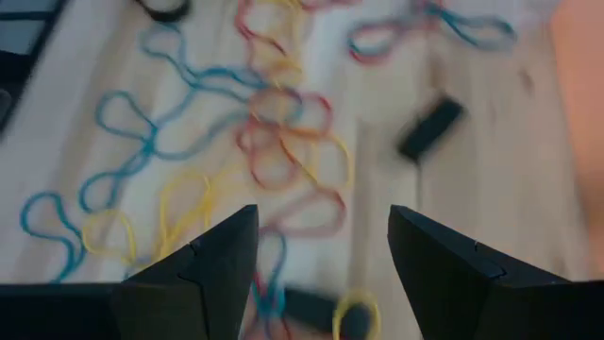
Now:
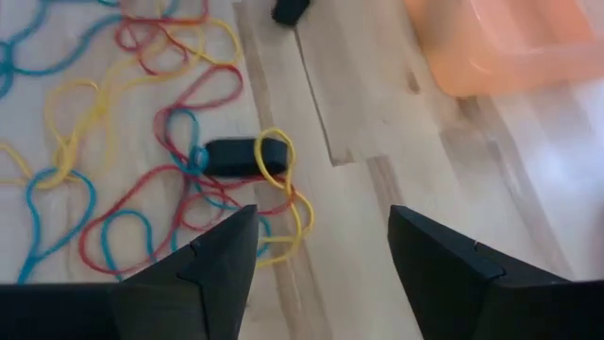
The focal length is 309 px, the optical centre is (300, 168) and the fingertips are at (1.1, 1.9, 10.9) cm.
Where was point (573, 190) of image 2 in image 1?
out of view
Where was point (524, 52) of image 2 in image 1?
out of view
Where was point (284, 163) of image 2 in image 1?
[363, 337]
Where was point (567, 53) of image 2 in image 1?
out of view
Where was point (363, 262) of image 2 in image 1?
out of view
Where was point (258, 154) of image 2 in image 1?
[336, 322]
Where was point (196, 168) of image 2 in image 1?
[271, 306]
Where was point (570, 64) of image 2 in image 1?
out of view
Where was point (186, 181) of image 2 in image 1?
[256, 317]
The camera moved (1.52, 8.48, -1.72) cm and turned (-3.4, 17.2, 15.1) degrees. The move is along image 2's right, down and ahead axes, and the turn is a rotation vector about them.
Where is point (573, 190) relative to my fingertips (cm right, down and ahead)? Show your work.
In image 1: out of view, so can't triangulate
Estimated depth ≈ 22.8 cm
Right of the camera ≈ 20.4 cm
Down from the camera ≈ 1.6 cm
Offset = (right, down, depth) - fingertips = (20.4, 1.6, 22.8) - (1.1, 1.9, 10.9) = (19.3, -0.3, 11.9) cm
Between the fingers? no
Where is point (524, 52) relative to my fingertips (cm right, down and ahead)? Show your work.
In image 1: out of view, so can't triangulate
Estimated depth ≈ 18.6 cm
Right of the camera ≈ 13.7 cm
Down from the camera ≈ -7.1 cm
Offset = (right, down, depth) - fingertips = (13.7, -7.1, 18.6) - (1.1, 1.9, 10.9) = (12.6, -9.0, 7.7) cm
Between the fingers? no
